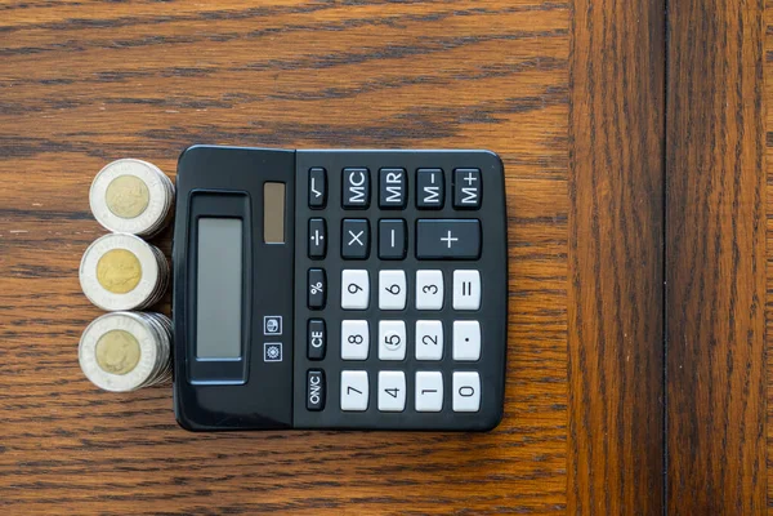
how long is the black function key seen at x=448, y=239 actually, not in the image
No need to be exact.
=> 2 cm
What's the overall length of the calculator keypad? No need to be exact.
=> 10 cm
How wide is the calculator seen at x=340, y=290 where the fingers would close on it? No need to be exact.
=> 10 cm
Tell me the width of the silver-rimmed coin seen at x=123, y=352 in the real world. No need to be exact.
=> 3 cm
